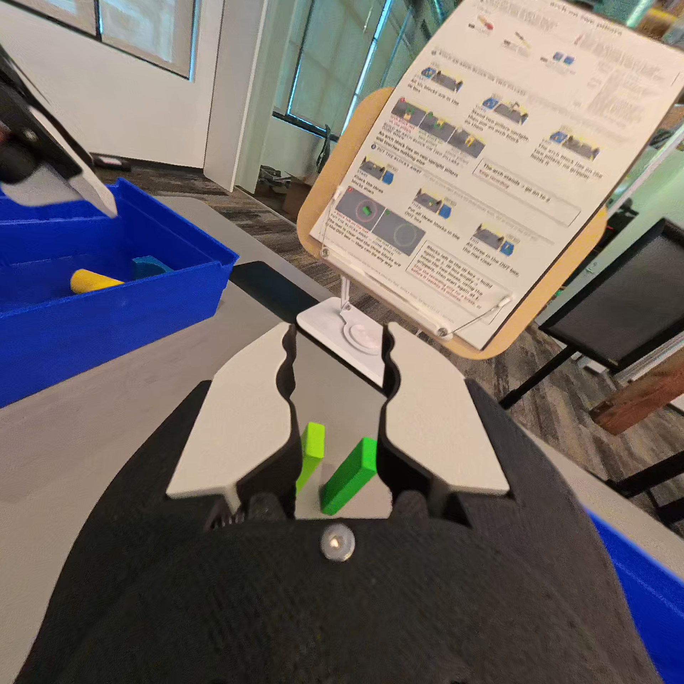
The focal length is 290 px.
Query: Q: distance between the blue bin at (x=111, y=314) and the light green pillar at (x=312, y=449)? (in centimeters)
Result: I'd say 21.9 cm.
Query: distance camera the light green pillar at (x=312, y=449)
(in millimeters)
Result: It's about 222 mm away.
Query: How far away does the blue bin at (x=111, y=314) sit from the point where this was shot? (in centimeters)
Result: It's 26.1 cm away.
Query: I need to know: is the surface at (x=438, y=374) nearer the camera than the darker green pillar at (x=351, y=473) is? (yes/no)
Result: yes
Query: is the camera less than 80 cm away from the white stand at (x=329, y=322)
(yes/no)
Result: yes
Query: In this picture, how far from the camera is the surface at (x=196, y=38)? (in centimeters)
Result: The surface at (x=196, y=38) sits about 239.5 cm away.
